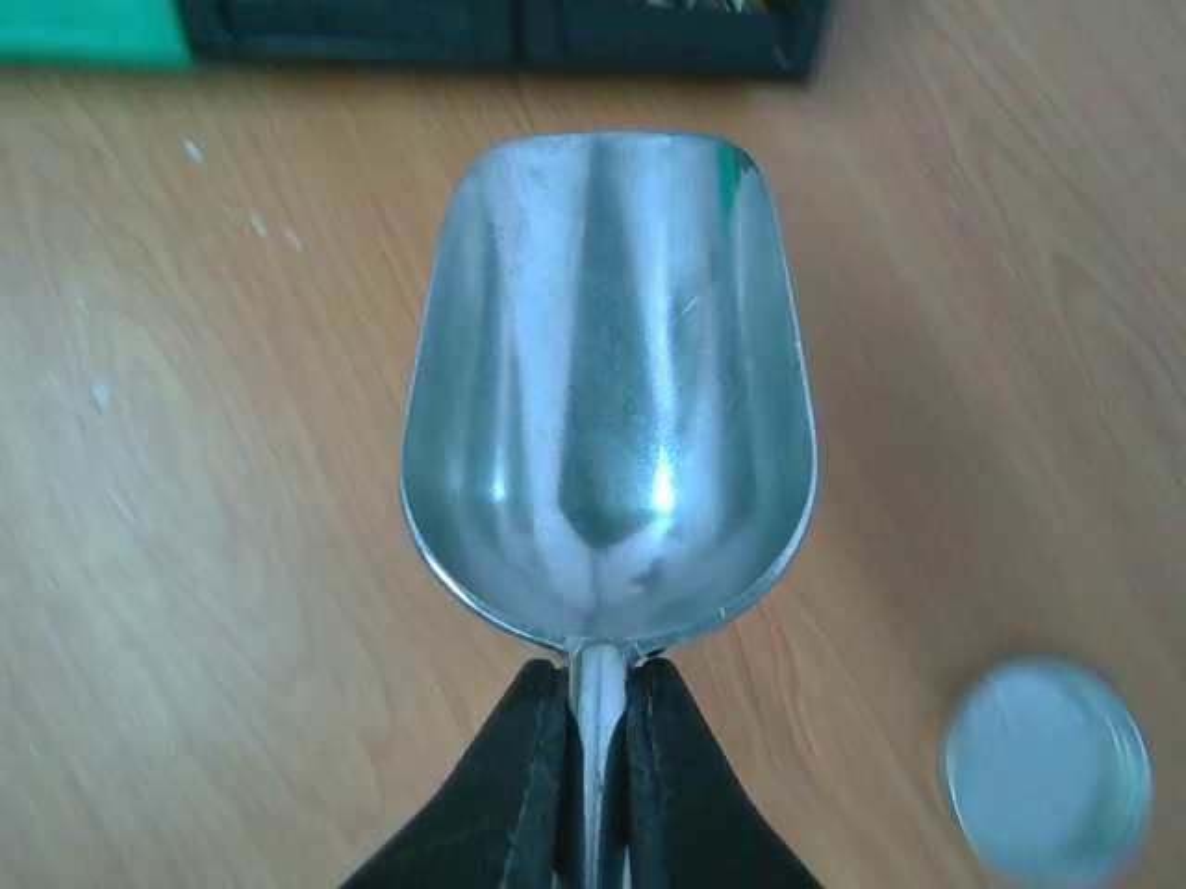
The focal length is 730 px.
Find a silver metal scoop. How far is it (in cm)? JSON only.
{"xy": [612, 426], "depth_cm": 10.8}
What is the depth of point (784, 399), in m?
0.103
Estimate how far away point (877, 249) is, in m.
0.320
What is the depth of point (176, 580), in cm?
27.0
